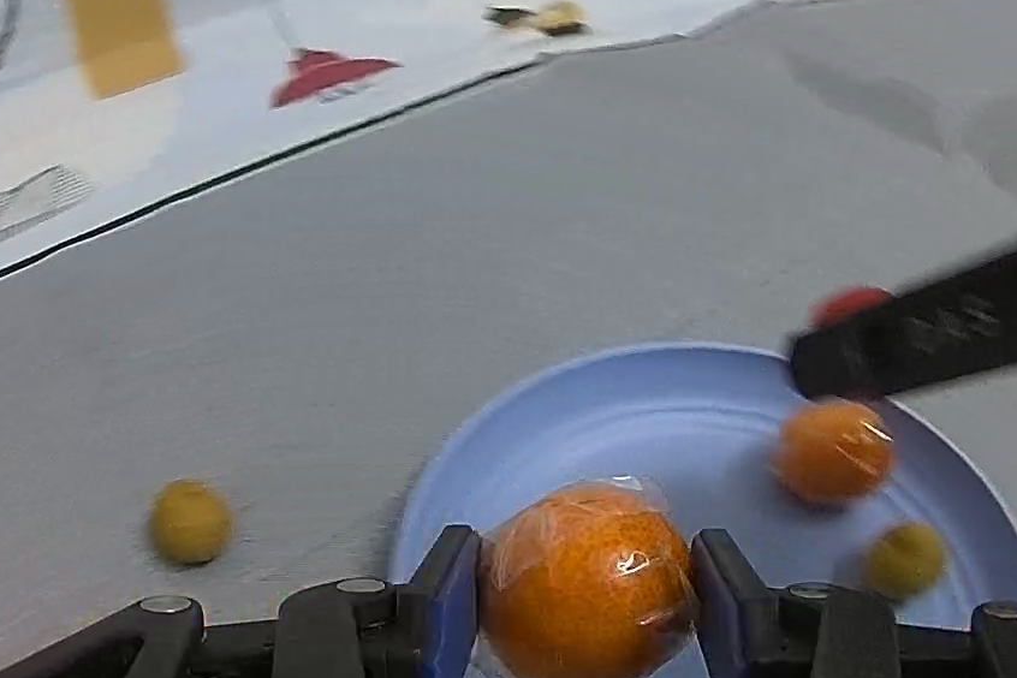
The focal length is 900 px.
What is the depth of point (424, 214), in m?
0.415
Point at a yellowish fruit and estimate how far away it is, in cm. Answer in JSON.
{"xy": [191, 524], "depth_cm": 26.4}
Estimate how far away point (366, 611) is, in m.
0.101
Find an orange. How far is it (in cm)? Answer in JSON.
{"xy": [586, 589], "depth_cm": 13.2}
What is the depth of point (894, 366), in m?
0.159
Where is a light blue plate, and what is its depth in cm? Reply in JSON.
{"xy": [678, 416], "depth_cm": 32.5}
